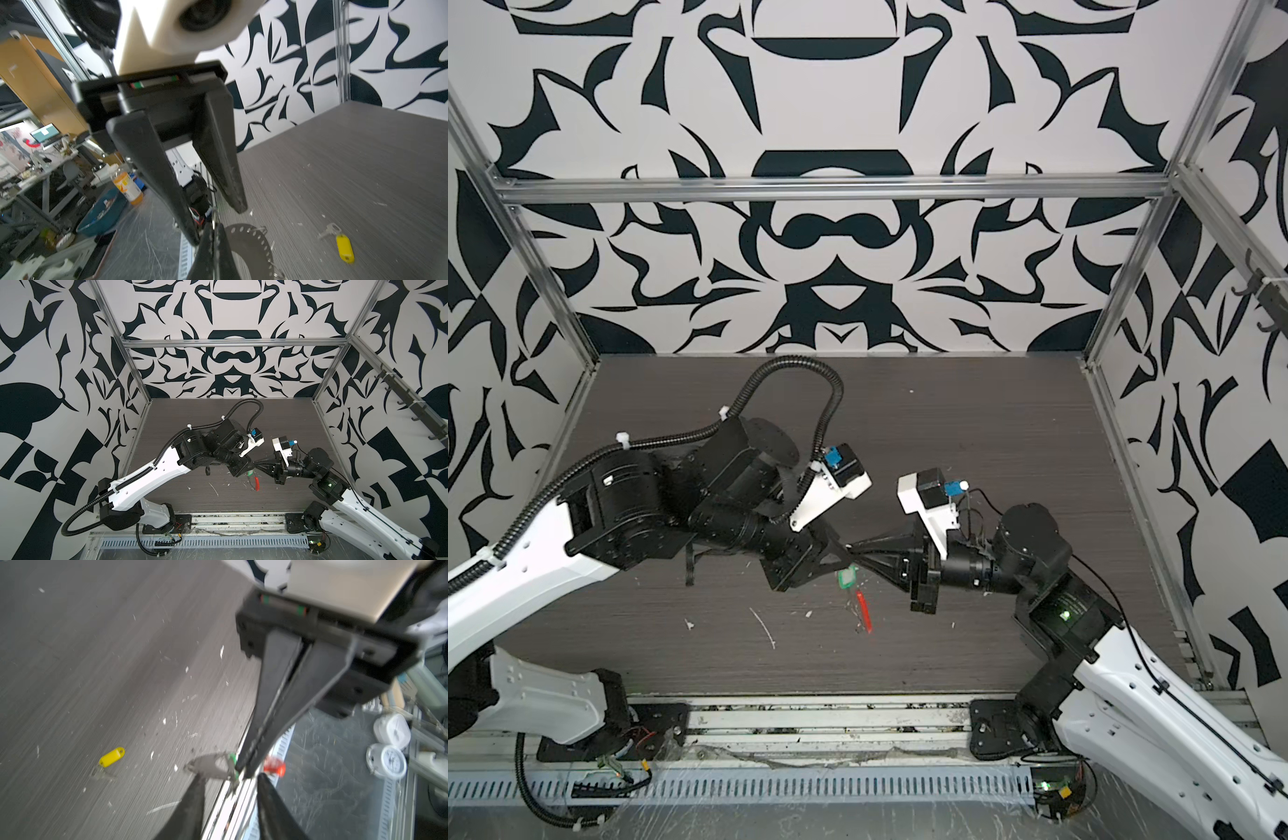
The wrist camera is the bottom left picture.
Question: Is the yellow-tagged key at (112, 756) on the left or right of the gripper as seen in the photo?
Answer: The answer is left.

